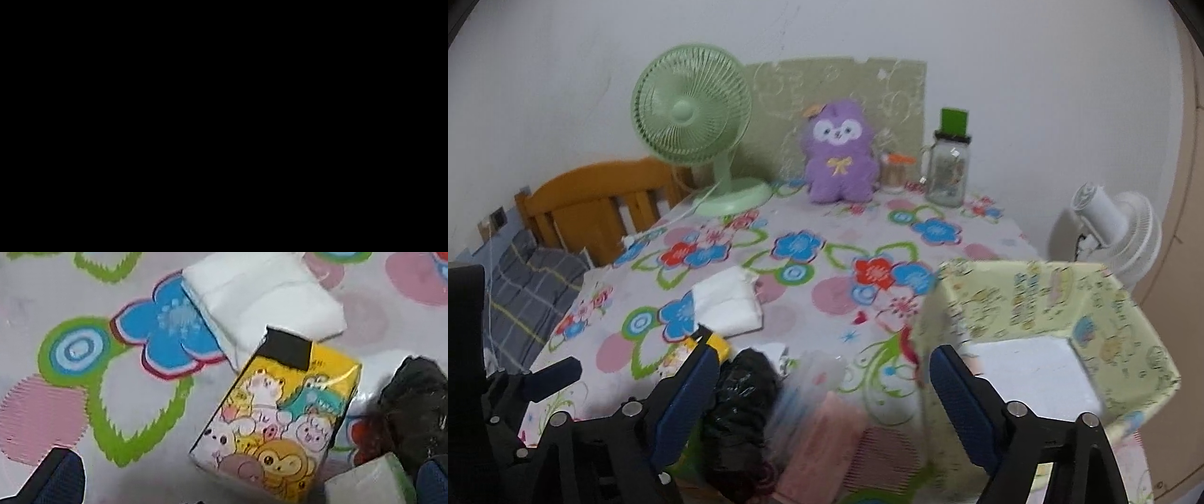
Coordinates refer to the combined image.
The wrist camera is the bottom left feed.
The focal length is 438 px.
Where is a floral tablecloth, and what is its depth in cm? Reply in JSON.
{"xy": [101, 262], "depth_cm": 31.1}
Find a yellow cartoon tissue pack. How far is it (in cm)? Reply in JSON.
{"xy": [279, 432], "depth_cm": 17.6}
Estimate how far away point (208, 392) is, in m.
0.226
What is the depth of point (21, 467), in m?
0.190
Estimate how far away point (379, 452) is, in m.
0.197
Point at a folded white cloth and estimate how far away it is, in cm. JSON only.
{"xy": [265, 290], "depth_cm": 24.5}
